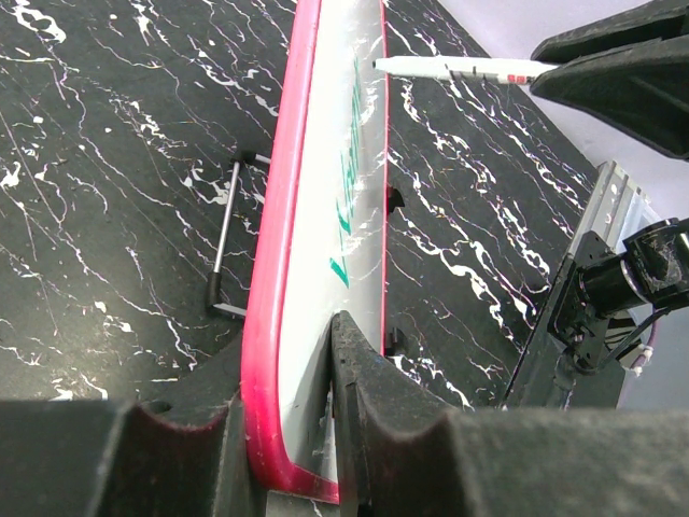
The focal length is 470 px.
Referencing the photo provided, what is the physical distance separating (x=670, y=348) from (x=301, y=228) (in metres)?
0.703

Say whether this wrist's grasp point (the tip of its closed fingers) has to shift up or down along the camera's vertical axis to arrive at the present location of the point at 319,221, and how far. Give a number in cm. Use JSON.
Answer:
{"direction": "up", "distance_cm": 2.9}

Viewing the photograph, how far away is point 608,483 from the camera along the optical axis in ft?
0.104

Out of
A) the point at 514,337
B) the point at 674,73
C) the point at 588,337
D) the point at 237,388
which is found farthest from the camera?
the point at 588,337

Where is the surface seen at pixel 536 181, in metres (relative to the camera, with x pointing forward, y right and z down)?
(0.639, 0.254, -0.102)

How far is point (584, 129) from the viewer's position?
731 millimetres

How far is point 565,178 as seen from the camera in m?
0.683

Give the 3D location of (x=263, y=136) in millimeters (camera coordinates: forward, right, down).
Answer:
(426, -76, -113)

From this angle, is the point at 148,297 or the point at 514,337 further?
the point at 514,337

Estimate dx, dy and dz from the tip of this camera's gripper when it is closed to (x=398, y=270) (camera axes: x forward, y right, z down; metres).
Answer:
(0.299, 0.065, -0.007)

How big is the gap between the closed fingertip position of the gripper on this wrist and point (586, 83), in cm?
16.5

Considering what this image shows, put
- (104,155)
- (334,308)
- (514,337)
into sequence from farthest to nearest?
1. (514,337)
2. (104,155)
3. (334,308)

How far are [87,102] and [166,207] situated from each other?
0.105 m

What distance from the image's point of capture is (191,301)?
0.330 metres

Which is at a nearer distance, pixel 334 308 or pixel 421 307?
pixel 334 308

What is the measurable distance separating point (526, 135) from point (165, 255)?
54.3cm

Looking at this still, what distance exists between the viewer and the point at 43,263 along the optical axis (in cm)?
28.7

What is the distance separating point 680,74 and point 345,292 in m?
0.168

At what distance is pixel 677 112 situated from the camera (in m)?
0.217

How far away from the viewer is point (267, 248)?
9.0 cm

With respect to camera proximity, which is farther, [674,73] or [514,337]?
[514,337]

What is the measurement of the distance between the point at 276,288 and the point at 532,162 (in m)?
0.639

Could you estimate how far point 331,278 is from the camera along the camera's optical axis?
0.136 m

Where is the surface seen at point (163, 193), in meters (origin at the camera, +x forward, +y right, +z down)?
(0.351, -0.141, -0.051)

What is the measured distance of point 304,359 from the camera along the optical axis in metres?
0.101

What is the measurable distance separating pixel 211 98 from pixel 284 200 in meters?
0.362

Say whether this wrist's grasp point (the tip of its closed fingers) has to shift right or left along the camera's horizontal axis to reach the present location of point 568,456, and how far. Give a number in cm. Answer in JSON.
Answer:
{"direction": "right", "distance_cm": 3.0}
